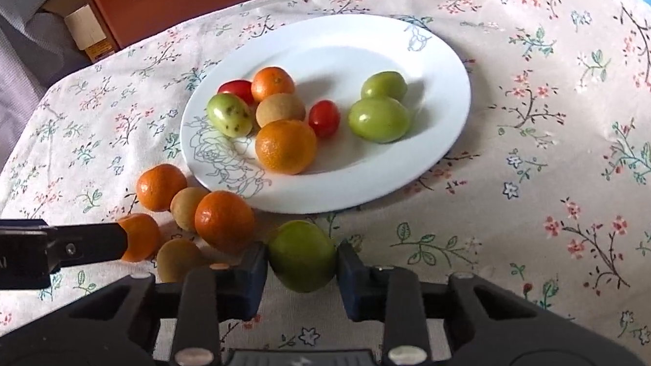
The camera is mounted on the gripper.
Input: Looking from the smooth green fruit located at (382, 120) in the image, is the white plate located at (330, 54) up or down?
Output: Up
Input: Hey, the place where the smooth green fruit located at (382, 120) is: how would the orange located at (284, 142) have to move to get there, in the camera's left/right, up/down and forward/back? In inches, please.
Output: Right: 2 in, up: 0 in and forward: 0 in
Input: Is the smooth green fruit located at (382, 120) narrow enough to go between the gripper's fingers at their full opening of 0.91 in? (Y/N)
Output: N
